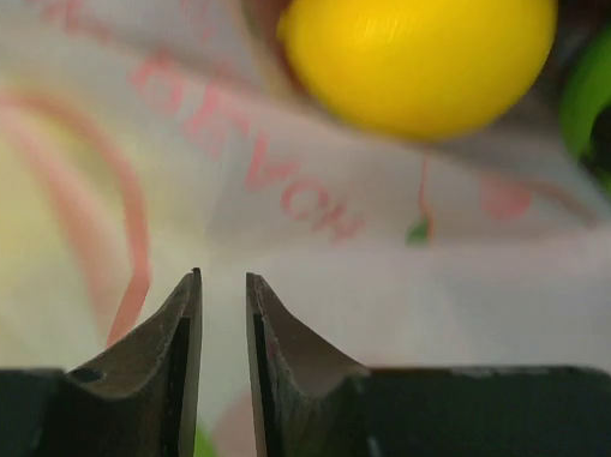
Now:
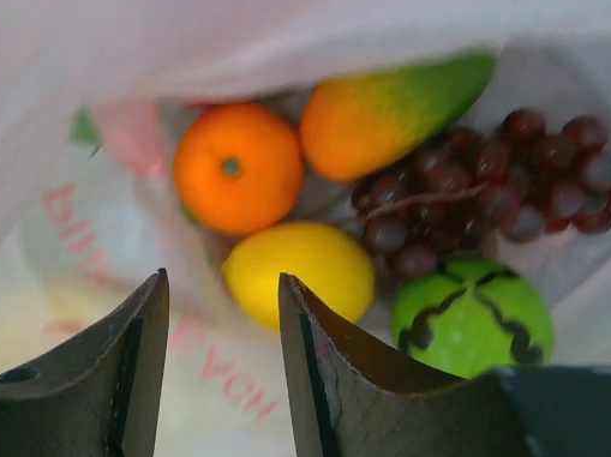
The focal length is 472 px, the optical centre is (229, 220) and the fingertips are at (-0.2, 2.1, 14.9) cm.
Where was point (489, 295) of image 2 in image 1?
out of view
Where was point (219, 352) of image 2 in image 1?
[271, 146]
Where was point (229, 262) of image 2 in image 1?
[292, 18]
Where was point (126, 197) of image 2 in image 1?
out of view
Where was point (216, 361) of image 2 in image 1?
[268, 160]
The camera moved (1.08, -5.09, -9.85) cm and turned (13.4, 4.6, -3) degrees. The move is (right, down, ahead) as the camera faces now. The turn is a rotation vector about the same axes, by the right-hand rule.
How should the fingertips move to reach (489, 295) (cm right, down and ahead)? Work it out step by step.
Same point in image 1: out of view, so can't triangulate
Depth by eye ≈ 23.2 cm
Right of the camera = (x − centre x) × depth / focal length = (489 − 229) × 23.2 / 472 = 12.8 cm
Down from the camera = (y − centre y) × depth / focal length = (295 − 220) × 23.2 / 472 = 3.7 cm
Offset = (right, down, depth) − fingertips = (12.8, 3.7, 23.2) − (-0.2, 2.1, 14.9) = (13.0, 1.6, 8.3) cm
Would closing now pinch that exact spot? no
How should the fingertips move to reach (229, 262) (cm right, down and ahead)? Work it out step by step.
Same point in image 1: (292, 18)
Lens distortion: small
Corrected for the turn = (292, 18) rotated by (-13.4, -4.6, 3) degrees = (258, 142)
Shift in y = 142 − 262 = -120 px
Pixels from centre = 142 − 220 = -78 px
Depth = (focal length × move down − pixels from centre × move ahead) / shift = (472 × (-5.09) − (-78) × (-9.85)) / (-120) = (-2402.48 − 768.3) / (-120) = -3170.78 / (-120) = 26.4 cm
Right of the camera = (x − centre x) × depth / focal length = (229 − 229) × 26.4 / 472 = 0.0 cm
Down from the camera = (y − centre y) × depth / focal length = (262 − 220) × 26.4 / 472 = 2.3 cm
Offset = (right, down, depth) − fingertips = (0.0, 2.3, 26.4) − (-0.2, 2.1, 14.9) = (0.2, 0.2, 11.5) cm
Would closing now pinch that exact spot? no
